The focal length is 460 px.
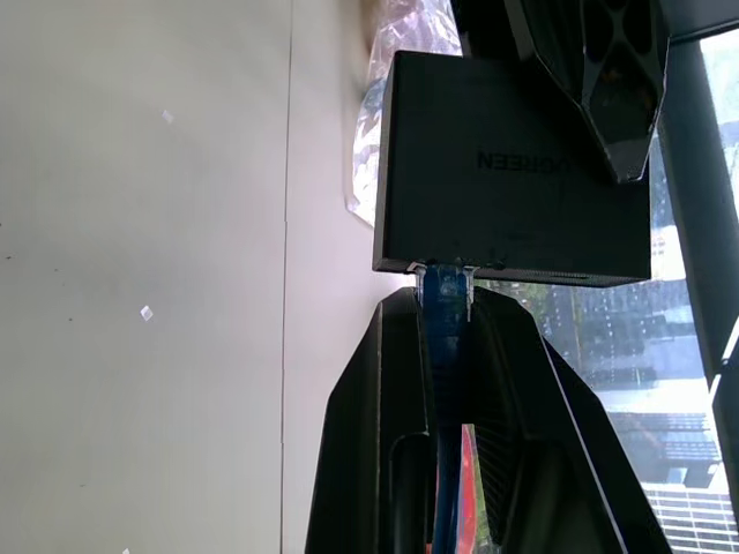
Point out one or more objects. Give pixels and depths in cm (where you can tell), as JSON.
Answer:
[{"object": "blue Ethernet cable", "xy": [446, 299]}, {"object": "small black box", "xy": [508, 167], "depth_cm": 9.8}]

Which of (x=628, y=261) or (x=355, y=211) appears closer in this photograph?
(x=628, y=261)

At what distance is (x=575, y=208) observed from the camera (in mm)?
102

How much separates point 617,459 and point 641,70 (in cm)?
7.6

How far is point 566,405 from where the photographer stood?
6.3 cm

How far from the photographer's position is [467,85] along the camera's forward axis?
10.0 cm

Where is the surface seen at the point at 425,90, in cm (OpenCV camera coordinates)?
(1.4, -4.1, 10.0)

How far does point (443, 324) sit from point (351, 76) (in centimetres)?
43.5

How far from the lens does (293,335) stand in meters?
0.30

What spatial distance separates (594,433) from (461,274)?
0.04 m

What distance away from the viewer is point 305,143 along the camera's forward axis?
0.36 m

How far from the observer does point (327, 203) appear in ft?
1.26

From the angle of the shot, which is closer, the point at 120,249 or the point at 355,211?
the point at 120,249

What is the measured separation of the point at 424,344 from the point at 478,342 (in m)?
0.01

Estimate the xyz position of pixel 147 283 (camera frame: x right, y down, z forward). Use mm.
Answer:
(-96, 3, 200)

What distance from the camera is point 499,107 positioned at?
0.325 feet

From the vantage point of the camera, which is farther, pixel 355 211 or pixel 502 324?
pixel 355 211

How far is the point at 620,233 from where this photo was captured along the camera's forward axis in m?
0.10
